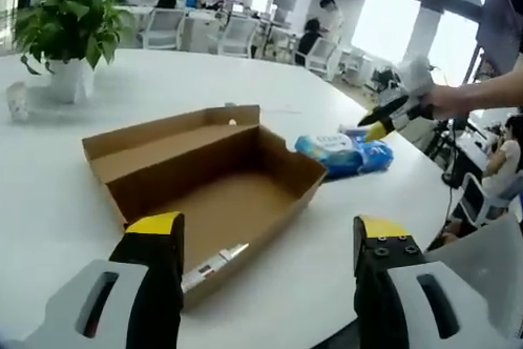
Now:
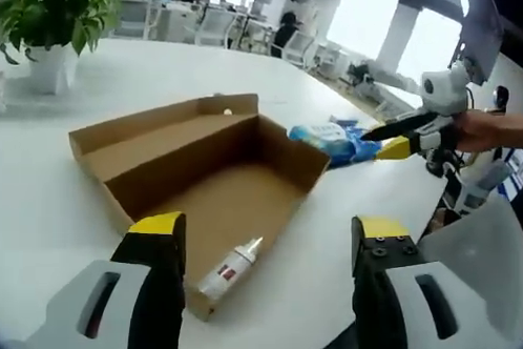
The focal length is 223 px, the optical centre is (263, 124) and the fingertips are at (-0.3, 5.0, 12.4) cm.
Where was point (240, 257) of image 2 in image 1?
[222, 259]
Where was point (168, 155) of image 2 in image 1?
[169, 161]
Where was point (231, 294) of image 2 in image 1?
[214, 292]
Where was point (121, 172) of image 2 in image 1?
[122, 177]
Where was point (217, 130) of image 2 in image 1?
[218, 139]
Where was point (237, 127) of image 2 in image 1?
[238, 137]
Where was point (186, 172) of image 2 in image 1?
[186, 178]
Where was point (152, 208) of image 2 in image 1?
[153, 210]
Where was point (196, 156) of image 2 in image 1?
[198, 163]
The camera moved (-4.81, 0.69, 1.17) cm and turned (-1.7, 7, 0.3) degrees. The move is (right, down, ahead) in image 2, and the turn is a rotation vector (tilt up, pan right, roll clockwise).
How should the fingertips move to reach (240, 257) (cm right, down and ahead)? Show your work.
Match in image 1: (222, 259)
Lens distortion: large, but it has little effect on this depth
With the camera's turn undone = (222, 259) rotated by (1.7, -7, -0.3) degrees = (195, 254)
Shift in x = 195 − 240 = -45 px
Pixels from centre = 195 − 263 = -68 px
Depth = (focal length × move right − pixels from centre × move ahead) / shift = (223 × (-4.81) − (-68) × 1.17) / (-45) = (-1072.63 − (-79.56)) / (-45) = -993.07 / (-45) = 22.1 cm
Right of the camera ≈ -2.6 cm
Down from the camera ≈ 15.2 cm
Offset = (right, down, depth) − fingertips = (-2.6, 15.2, 22.1) − (-0.3, 5.0, 12.4) = (-2.3, 10.2, 9.7) cm
Between the fingers? no
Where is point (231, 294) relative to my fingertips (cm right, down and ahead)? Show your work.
Match in image 1: (214, 292)
Lens distortion: too large to triangulate
Depth by eye ≈ 19.3 cm
Right of the camera ≈ -3.6 cm
Down from the camera ≈ 19.0 cm
Offset = (right, down, depth) − fingertips = (-3.6, 19.0, 19.3) − (-0.3, 5.0, 12.4) = (-3.3, 14.0, 6.9) cm
Between the fingers? no
